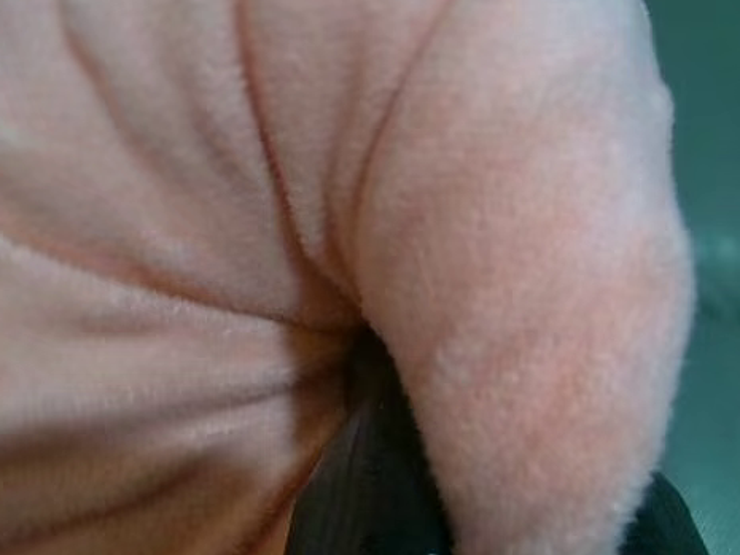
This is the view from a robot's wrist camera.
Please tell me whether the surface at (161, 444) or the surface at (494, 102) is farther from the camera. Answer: the surface at (161, 444)
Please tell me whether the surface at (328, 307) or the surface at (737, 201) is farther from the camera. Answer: the surface at (737, 201)
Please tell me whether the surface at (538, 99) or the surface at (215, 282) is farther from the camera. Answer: the surface at (215, 282)
